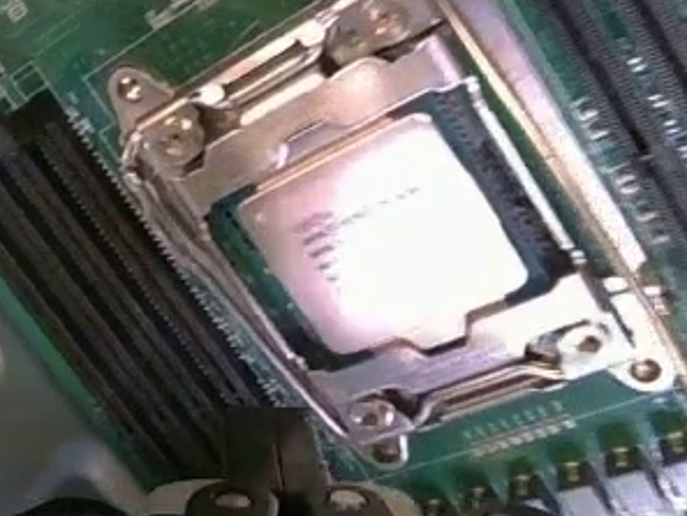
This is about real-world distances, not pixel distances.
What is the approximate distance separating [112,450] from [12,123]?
9.4cm

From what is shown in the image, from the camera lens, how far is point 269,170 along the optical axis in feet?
0.54

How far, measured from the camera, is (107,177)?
0.18 meters

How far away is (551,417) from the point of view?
19.0cm

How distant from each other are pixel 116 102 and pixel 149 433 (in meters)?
0.08

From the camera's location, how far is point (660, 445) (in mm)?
188

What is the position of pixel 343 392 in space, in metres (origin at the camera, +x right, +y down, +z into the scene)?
(-0.001, 0.027, 0.188)

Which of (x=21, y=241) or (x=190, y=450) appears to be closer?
(x=21, y=241)

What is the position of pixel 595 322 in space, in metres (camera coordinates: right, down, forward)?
(0.043, 0.011, 0.171)

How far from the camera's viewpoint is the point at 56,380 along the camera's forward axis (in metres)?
0.21

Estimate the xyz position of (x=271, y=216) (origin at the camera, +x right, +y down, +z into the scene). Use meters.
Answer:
(-0.014, -0.008, 0.170)

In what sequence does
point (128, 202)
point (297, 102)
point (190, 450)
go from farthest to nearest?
point (190, 450), point (128, 202), point (297, 102)

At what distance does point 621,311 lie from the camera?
0.17 meters

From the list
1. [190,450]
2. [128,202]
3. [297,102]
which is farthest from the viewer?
[190,450]

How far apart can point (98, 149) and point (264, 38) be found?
4.4 centimetres

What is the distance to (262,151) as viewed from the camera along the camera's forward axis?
0.537 ft

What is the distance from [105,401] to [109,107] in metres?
0.07

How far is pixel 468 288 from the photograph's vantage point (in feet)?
0.56

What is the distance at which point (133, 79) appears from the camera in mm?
171

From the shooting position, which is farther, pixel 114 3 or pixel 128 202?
pixel 128 202

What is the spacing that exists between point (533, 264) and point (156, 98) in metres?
0.07

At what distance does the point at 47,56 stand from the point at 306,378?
0.274 ft

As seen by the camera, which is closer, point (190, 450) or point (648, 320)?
point (648, 320)
